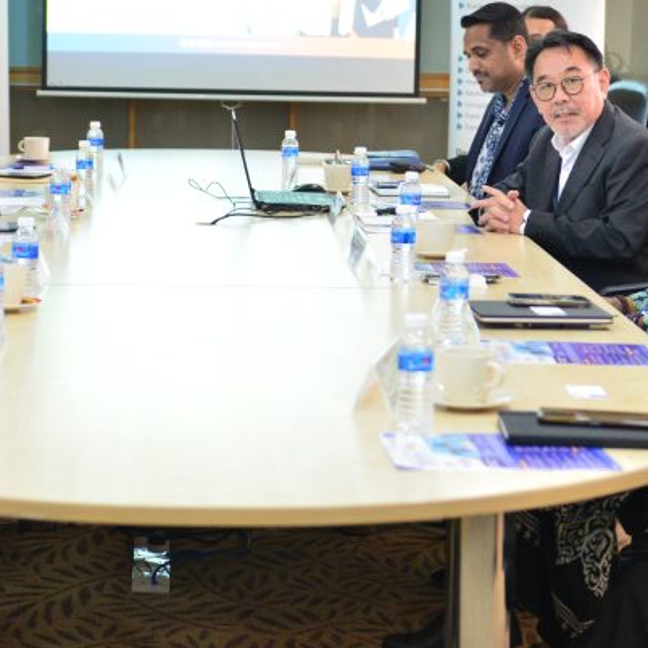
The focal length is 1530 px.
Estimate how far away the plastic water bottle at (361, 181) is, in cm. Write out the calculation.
Edges: (360, 146), (360, 216)
Real span ≈ 21.0 cm
Span in the image = 216 − 146 = 70 px
Depth = focal length × real span ÷ span in the image = 1530 × 21.0 ÷ 70 = 459.0 cm
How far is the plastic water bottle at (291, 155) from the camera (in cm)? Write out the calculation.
Edges: (289, 128), (291, 190)
Real span ≈ 22.3 cm
Span in the image = √((291 − 289)² + (190 − 128)²) = 62 px
Depth = focal length × real span ÷ span in the image = 1530 × 22.3 ÷ 62 = 550.3 cm
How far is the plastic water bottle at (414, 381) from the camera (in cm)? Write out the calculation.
Edges: (413, 313), (413, 435)
Real span ≈ 17.4 cm
Span in the image = 435 − 313 = 122 px
Depth = focal length × real span ÷ span in the image = 1530 × 17.4 ÷ 122 = 218.2 cm
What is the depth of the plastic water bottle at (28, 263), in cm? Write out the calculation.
Edges: (24, 216), (29, 304)
Real span ≈ 18.3 cm
Span in the image = √((29 − 24)² + (304 − 216)²) = 88 px
Depth = focal length × real span ÷ span in the image = 1530 × 18.3 ÷ 88 = 318.2 cm
